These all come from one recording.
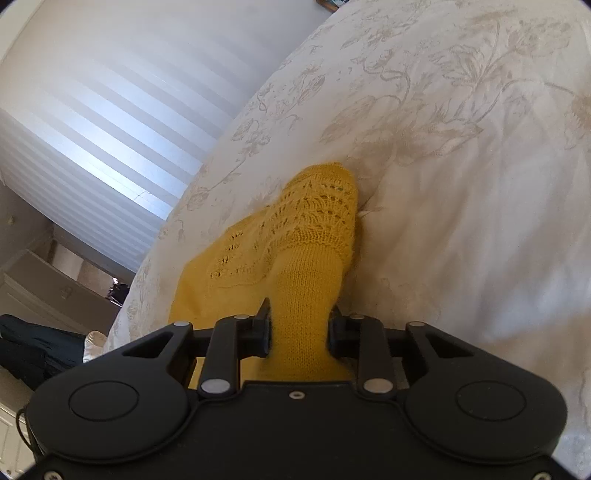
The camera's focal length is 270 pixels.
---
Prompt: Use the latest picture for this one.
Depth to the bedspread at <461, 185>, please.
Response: Approximately 11 cm.

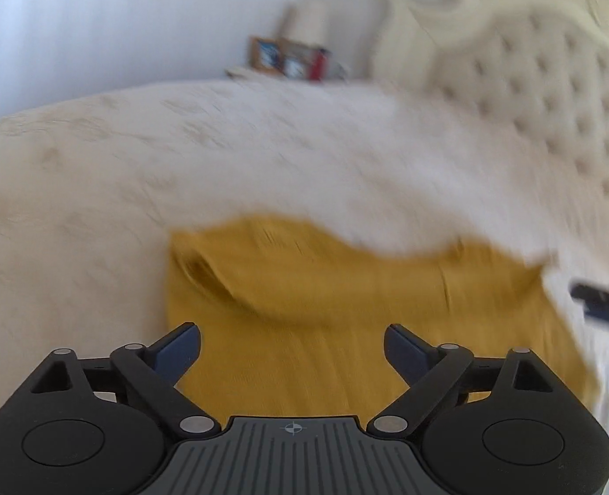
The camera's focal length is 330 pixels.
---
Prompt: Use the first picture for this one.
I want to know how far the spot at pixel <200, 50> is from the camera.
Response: 95 cm from the camera.

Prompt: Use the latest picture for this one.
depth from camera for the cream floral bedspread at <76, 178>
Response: Roughly 26 cm from the viewpoint.

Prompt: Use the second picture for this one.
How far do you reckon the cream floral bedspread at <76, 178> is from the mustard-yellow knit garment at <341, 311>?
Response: Around 28 cm, point to point.

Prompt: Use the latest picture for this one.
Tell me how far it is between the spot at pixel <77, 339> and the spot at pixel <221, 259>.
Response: About 11 cm, straight-line.

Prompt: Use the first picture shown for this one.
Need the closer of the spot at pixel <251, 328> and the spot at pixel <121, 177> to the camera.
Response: The spot at pixel <251, 328> is closest.

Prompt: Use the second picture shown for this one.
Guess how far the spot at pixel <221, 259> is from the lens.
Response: The camera is 23 cm from the spot at pixel <221, 259>.

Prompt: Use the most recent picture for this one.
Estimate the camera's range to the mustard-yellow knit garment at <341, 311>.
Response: Depth: 23 cm.

